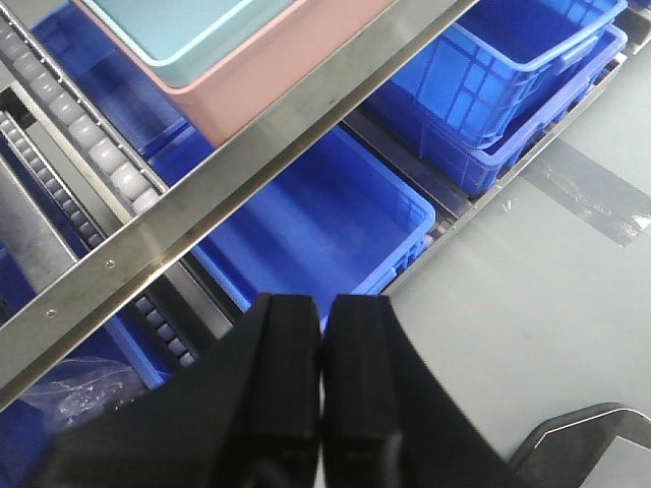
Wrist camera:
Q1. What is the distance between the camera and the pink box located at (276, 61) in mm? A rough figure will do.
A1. approx. 395 mm

